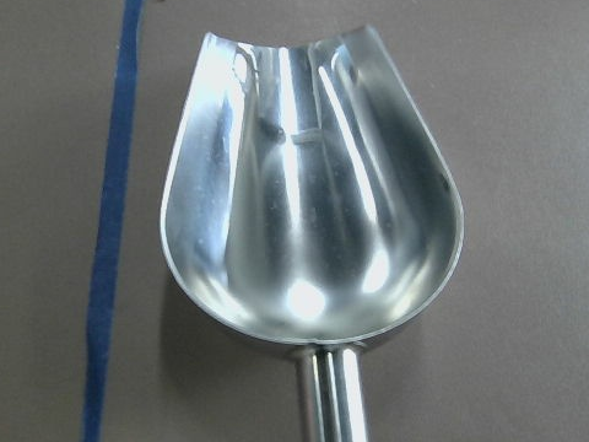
What distance is the point at 9,377 from the camera at in centimeters? A rough figure will do.
Answer: 21 cm
What distance is the point at 66,225 from the camera at in centimeters? A rough figure will do.
Answer: 23 cm
What distance is the point at 112,68 from the camera at in centimeters? A rough figure will do.
Answer: 26 cm
What distance is the point at 241,388 from the camera at in centimeters? A rough figure will do.
Answer: 21 cm
What distance is the point at 409,339 from the camera at in centimeters? A rough figure will do.
Answer: 22 cm
What distance is the point at 16,431 from the camera at in centimeters? A rough figure will do.
Answer: 20 cm
distance the point at 10,6 and the point at 66,225
Measure in centimeters. A rough figure will do.
Answer: 12 cm
